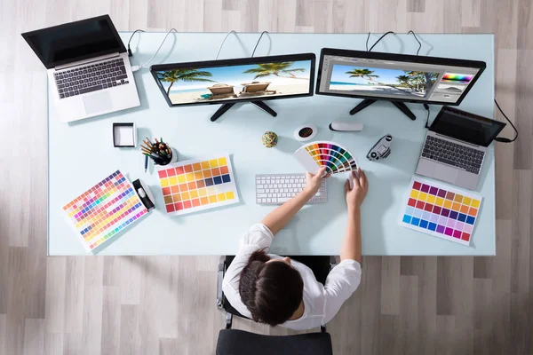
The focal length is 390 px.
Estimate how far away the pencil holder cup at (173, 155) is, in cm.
169.5
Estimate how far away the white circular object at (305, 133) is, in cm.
170.4
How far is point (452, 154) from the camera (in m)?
1.682
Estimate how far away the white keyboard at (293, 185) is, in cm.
169.1
